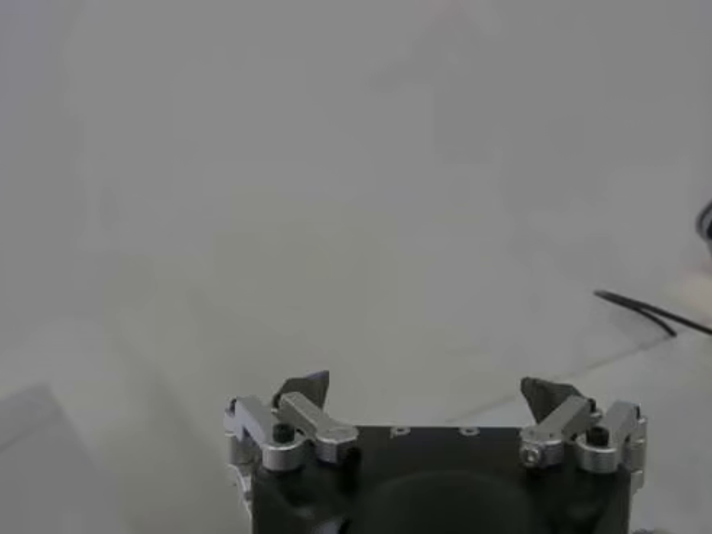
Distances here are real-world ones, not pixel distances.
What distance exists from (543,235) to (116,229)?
0.577 metres

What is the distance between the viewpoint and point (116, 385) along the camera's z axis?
722mm

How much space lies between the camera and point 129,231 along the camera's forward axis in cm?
67.1

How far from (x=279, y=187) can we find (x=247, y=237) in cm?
8.1

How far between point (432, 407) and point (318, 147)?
403 mm

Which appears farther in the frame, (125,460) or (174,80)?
(125,460)

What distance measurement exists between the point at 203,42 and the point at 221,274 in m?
0.298

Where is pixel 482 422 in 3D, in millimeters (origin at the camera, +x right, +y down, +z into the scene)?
(179, 220, 658)

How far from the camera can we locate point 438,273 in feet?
2.144

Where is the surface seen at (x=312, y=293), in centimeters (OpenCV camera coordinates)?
(-5.9, 3.7, 67.3)

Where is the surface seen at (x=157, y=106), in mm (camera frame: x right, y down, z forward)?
(-253, -205, 635)

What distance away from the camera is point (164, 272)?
2.231 ft

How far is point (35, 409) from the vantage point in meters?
0.606

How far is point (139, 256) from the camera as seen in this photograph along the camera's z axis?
0.678 metres

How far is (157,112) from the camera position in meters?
0.637

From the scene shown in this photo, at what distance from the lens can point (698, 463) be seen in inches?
16.99

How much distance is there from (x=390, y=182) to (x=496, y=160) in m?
0.142

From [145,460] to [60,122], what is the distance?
0.492 meters

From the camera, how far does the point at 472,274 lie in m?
0.650

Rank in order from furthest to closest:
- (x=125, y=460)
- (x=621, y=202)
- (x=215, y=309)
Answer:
(x=125, y=460) → (x=215, y=309) → (x=621, y=202)

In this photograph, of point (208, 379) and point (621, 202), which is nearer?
point (621, 202)

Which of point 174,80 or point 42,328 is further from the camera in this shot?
point 42,328

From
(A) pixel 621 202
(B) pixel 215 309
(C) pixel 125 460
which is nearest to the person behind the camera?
(A) pixel 621 202
